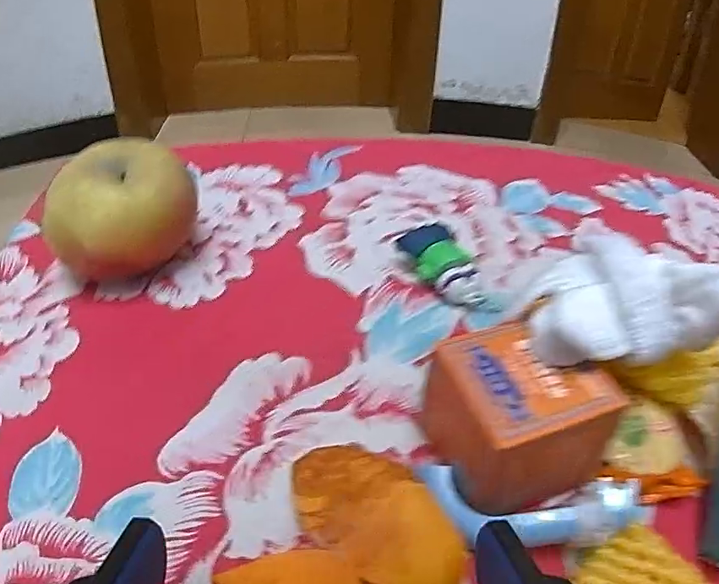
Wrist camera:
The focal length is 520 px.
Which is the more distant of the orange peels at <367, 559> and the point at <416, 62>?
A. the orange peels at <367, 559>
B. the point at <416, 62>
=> B.
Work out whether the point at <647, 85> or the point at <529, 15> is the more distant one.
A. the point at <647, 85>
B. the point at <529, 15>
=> A.
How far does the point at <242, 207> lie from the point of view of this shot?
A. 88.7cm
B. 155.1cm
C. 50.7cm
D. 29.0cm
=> D.
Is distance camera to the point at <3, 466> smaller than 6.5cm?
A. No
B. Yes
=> A.
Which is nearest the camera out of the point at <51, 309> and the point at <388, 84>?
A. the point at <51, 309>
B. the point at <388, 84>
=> A.
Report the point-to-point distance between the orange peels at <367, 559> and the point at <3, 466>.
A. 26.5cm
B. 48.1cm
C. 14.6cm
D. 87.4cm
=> C.
